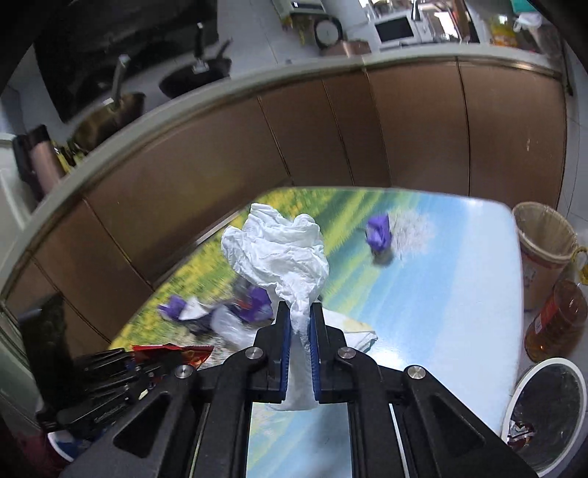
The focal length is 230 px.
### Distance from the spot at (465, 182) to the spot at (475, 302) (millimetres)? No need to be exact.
883

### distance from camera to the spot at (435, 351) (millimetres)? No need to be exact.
168

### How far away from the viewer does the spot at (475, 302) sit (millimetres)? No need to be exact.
182

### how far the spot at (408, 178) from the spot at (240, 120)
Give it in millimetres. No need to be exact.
850

